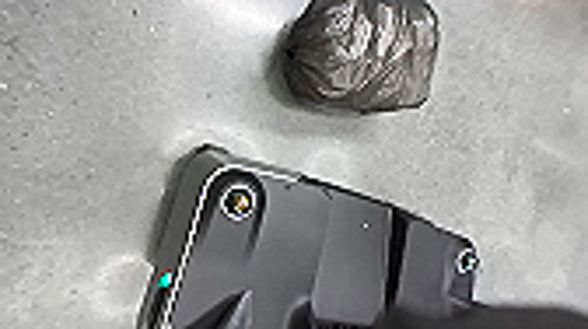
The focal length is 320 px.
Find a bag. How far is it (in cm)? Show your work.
Position in the image: (358, 57)
Opposite edges: (288, 56), (435, 56)
Apparent span = 435 - 288 = 147 px
Physical span ~ 32.3 cm
Depth = focal length * physical span / apparent span = 320 * 32.3 / 147 = 70.3 cm
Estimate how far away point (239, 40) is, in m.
0.78
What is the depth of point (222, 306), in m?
0.11
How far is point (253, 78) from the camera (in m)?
0.80
